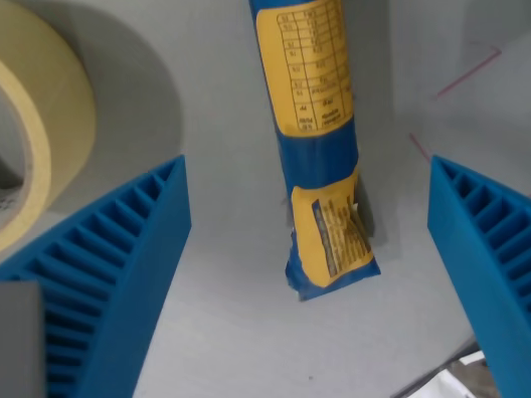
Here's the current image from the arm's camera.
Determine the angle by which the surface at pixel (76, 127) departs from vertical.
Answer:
0 degrees
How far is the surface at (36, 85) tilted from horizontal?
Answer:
89 degrees
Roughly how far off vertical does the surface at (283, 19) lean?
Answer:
66 degrees
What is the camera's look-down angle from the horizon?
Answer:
63 degrees
